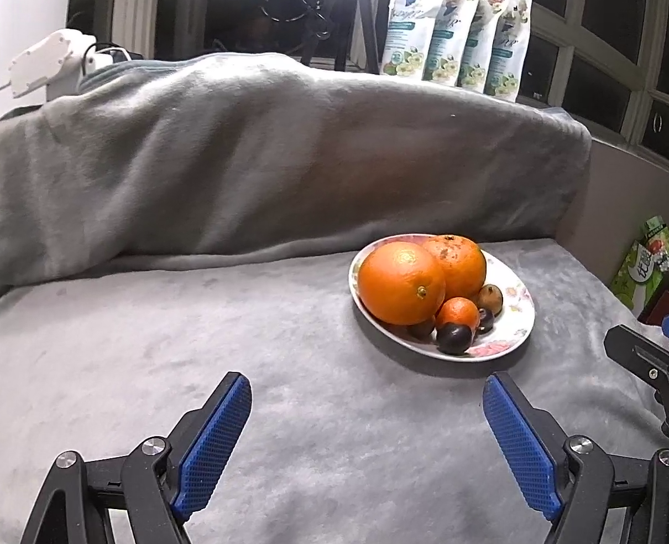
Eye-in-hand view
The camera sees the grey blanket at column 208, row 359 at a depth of 251 millimetres.
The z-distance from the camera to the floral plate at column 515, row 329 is 265 millimetres.
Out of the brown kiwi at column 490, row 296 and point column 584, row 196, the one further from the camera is point column 584, row 196.
